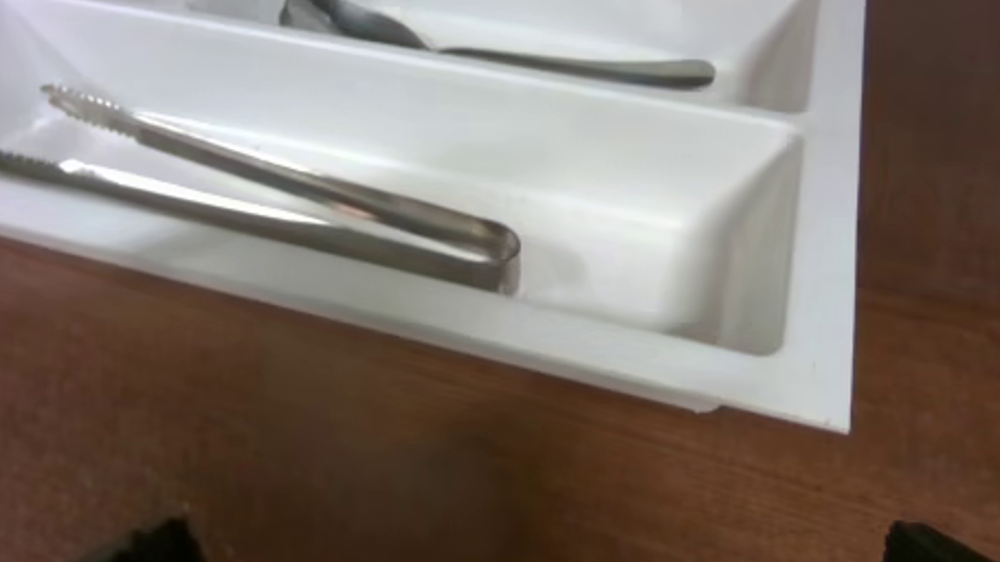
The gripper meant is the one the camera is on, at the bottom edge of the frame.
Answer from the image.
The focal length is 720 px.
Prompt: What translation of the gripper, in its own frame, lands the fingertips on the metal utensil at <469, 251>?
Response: left by 2.5 cm, down by 2.2 cm and forward by 17.0 cm

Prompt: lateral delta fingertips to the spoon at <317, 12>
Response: left by 9.7 cm

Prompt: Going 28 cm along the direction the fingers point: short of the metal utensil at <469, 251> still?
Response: no

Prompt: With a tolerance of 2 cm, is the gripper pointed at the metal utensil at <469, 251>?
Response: no

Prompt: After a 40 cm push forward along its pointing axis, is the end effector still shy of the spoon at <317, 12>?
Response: no

